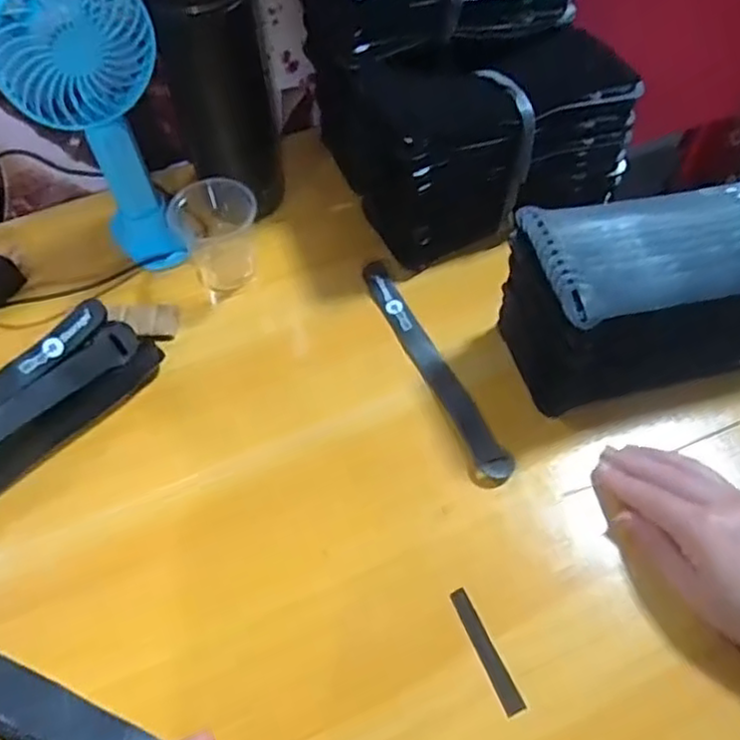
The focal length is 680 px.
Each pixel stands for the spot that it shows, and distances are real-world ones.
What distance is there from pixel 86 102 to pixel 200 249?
0.129 meters

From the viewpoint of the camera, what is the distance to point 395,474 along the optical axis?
44.0cm

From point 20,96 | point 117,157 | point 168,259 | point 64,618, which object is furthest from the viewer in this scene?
point 168,259

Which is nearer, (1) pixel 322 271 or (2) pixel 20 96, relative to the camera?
(2) pixel 20 96

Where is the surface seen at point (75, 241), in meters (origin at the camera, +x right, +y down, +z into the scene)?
(-0.277, -0.121, 0.634)

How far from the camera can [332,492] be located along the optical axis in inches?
17.23

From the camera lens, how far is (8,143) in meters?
0.593

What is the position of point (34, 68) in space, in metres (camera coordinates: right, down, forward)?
(-0.221, -0.199, 0.444)

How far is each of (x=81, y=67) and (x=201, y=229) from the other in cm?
16.3

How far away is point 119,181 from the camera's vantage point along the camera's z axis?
20.83 inches

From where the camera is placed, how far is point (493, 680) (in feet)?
1.246

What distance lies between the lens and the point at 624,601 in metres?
0.400

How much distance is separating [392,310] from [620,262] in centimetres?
18.1

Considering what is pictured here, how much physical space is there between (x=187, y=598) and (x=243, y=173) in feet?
1.106

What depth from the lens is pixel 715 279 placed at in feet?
1.375

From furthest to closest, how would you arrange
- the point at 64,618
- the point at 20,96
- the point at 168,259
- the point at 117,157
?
the point at 168,259 > the point at 117,157 > the point at 20,96 > the point at 64,618

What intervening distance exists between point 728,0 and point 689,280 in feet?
3.859

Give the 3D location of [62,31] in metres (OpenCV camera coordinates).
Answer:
(-0.200, -0.220, 0.438)

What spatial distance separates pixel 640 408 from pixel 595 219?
143mm

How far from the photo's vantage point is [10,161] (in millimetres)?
609

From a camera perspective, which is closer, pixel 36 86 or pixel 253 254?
pixel 36 86

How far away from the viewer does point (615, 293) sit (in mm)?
400

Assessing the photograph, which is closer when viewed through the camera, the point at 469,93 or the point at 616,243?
the point at 616,243
